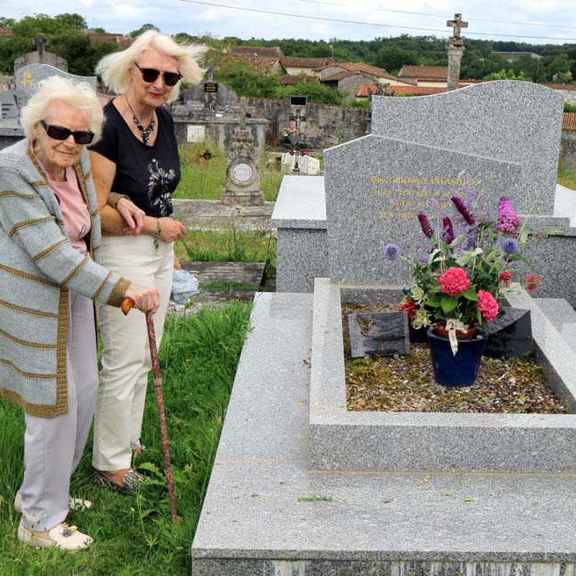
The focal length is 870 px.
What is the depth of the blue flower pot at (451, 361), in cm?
395.1
